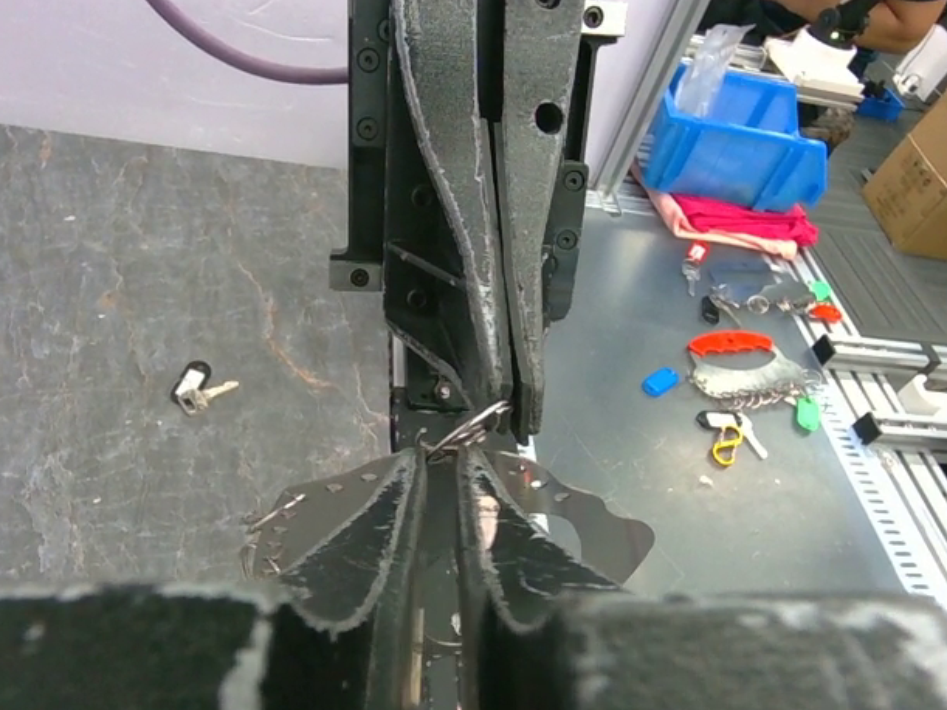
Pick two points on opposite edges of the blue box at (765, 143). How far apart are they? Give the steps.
Real size ≈ 22.1 cm
Edge pixels: (653, 123), (826, 155)
Size in the image = √((826 − 653)² + (155 − 123)²) = 176 px
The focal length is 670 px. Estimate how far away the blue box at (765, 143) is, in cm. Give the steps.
Depth = focal length × real size / size in the image = 670 × 22.1 / 176 = 84.1 cm
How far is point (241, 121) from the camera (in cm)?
81.1
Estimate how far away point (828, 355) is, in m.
0.776
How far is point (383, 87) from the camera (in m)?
0.186
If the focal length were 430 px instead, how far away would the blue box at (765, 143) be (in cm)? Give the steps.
Depth = focal length × real size / size in the image = 430 × 22.1 / 176 = 54.0 cm
